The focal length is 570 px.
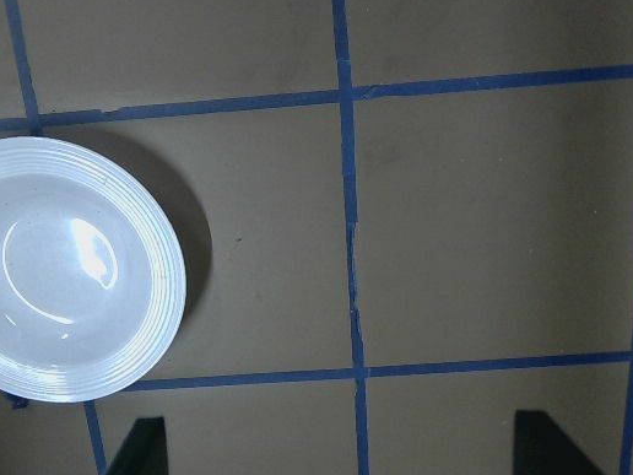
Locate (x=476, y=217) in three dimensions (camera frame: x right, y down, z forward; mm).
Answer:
(129, -16, 465)

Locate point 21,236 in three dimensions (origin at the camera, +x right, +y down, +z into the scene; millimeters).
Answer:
(-242, -1, 459)

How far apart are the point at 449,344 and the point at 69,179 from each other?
0.34 metres

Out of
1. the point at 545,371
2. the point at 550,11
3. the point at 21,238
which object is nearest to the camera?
the point at 550,11

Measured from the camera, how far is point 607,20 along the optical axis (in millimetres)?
421

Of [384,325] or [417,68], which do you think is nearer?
[417,68]

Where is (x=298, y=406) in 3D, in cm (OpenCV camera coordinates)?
(-1.6, 15.2, 51.6)

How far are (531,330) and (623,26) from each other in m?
0.25

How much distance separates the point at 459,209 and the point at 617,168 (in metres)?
0.12

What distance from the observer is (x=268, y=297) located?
19.08 inches

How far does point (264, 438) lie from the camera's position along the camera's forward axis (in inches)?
20.69

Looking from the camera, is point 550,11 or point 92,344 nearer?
point 550,11

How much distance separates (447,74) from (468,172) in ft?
0.26

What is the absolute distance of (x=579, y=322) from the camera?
49.3cm

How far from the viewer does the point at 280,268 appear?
477mm

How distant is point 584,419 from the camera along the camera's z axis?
20.52 inches

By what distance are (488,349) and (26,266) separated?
397 millimetres

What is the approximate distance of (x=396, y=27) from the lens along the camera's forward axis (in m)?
0.42

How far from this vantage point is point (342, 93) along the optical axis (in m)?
0.43

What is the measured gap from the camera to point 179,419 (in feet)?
1.70

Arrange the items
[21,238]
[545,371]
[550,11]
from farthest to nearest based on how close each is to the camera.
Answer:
[545,371] → [21,238] → [550,11]

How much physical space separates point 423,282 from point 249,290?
146 mm

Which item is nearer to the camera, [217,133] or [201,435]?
[217,133]
